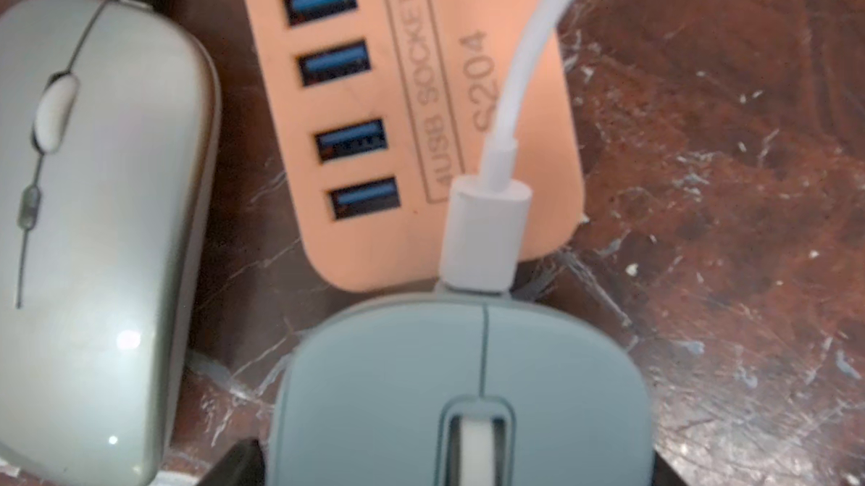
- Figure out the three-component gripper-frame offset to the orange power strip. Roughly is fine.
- 0 cm left, 6 cm up, 2 cm forward.
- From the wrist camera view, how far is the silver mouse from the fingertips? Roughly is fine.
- 8 cm.
